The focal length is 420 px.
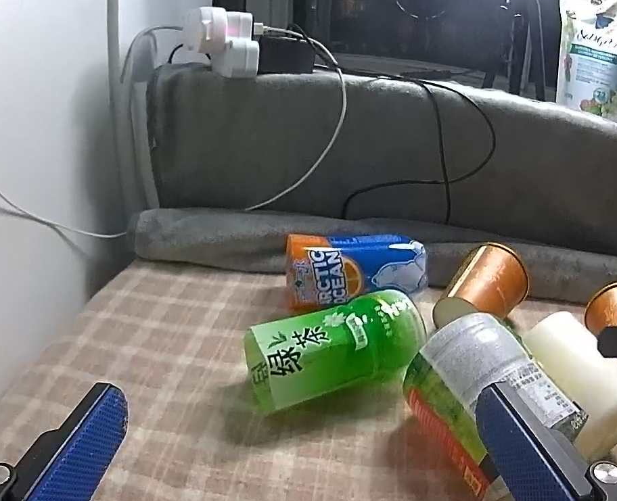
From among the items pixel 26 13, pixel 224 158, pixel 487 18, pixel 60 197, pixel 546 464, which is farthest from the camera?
pixel 487 18

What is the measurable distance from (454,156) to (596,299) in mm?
206

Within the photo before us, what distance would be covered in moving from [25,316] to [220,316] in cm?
20.3

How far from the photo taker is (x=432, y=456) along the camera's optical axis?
0.792 ft

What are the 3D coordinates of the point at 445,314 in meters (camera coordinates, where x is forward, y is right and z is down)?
(0.340, 0.117, 0.054)

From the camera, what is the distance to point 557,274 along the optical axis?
1.314 ft

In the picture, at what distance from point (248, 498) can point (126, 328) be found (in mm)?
201

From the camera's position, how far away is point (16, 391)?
0.260 meters

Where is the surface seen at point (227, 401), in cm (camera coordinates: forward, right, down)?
(27.8, -5.7, 10.7)

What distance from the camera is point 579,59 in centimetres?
44.9

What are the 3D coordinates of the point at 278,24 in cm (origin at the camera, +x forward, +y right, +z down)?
(105.7, -8.3, -64.2)

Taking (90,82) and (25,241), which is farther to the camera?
(90,82)

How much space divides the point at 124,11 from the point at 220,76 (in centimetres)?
16.6

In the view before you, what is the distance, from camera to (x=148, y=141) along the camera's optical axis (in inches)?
17.62

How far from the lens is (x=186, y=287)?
0.409 m

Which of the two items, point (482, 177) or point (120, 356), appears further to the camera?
point (482, 177)

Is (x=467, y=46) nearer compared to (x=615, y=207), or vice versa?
(x=615, y=207)

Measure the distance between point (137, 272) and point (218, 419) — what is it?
0.744ft

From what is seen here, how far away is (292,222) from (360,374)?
20.8 centimetres

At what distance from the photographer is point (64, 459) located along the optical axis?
6.8 cm

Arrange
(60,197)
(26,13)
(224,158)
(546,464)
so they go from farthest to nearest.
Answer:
1. (224,158)
2. (60,197)
3. (26,13)
4. (546,464)

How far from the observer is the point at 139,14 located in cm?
44.4

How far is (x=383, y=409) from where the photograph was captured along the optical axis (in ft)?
0.917
